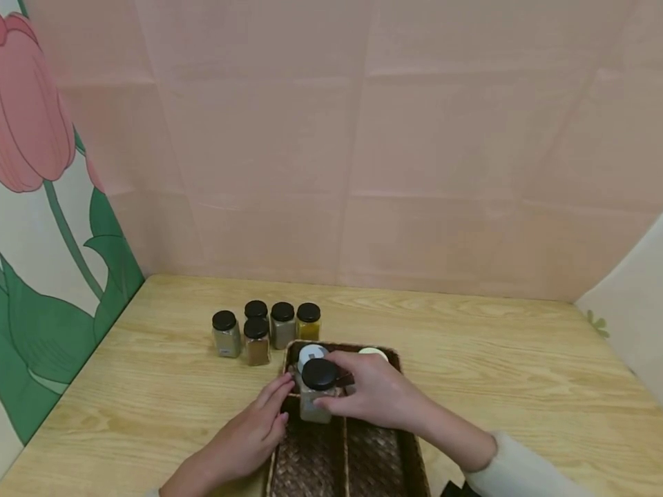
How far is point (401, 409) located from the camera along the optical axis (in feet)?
1.20

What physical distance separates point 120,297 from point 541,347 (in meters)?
0.89

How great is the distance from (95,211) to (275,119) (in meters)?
0.41

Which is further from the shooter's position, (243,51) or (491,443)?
(243,51)

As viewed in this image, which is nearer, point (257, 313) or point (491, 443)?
point (491, 443)

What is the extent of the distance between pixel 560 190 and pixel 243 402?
68.5 cm

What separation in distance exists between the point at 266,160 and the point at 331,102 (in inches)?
6.05

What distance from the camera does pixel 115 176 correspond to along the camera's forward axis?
0.60m

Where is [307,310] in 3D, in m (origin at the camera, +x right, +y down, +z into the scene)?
(-0.046, 0.127, 0.608)

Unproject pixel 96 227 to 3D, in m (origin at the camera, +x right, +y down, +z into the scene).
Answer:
(-0.471, -0.047, 0.588)

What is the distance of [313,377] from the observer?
1.347 feet

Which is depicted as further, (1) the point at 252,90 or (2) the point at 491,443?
(1) the point at 252,90

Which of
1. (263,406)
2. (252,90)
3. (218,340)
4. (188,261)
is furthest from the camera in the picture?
(188,261)

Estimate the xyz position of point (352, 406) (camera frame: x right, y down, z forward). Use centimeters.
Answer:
(2.1, 19.6, 37.9)

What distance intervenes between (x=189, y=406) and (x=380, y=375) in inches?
13.98

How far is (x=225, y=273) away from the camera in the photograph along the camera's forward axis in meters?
0.80

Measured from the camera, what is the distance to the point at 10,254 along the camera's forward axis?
0.40m

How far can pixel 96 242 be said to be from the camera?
589 mm

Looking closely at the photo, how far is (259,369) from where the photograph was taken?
0.60 metres

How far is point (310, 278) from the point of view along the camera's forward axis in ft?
2.67

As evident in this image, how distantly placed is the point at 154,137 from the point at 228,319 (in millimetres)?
390

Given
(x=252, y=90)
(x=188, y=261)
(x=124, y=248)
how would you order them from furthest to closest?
1. (x=188, y=261)
2. (x=124, y=248)
3. (x=252, y=90)

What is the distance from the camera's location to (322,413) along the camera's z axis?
0.43 meters
